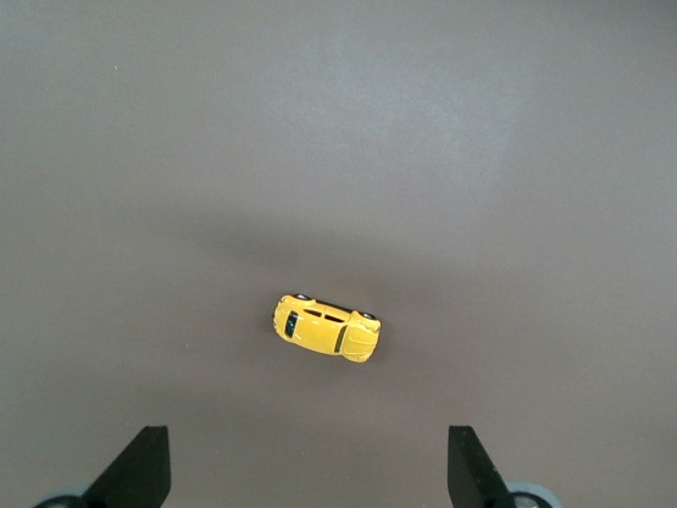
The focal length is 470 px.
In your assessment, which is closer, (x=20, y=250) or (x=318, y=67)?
(x=318, y=67)

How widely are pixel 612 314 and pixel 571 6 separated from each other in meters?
0.295

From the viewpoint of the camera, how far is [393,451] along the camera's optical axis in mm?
507

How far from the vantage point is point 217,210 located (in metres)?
0.471

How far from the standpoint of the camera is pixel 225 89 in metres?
0.450

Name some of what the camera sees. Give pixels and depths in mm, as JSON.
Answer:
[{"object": "car", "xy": [327, 329], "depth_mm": 451}]

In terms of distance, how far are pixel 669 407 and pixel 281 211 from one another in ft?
1.469

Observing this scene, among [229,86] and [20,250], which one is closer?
[229,86]

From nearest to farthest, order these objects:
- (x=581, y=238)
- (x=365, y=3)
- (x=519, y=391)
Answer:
(x=365, y=3), (x=581, y=238), (x=519, y=391)

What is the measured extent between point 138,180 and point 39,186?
103mm

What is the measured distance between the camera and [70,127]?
1.520 feet

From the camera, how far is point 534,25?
0.428 meters

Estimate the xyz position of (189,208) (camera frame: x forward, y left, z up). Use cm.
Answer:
(47.2, 14.8, 4.6)

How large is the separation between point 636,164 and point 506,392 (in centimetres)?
25.7

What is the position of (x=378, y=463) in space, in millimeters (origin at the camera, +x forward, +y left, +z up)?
(510, -44, -227)

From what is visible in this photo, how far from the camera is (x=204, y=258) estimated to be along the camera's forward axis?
1.574 feet

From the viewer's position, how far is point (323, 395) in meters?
0.500

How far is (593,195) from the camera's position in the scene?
452mm
